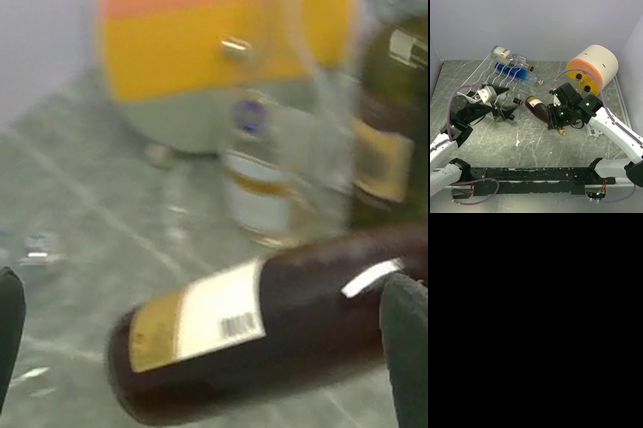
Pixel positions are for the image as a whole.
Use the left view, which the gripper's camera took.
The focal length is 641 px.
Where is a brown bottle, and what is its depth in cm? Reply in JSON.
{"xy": [296, 319], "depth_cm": 29.3}
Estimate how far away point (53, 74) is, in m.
0.762
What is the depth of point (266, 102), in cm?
46.6
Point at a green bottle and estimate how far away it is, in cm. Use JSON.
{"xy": [404, 118], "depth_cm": 43.2}
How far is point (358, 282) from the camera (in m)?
0.289
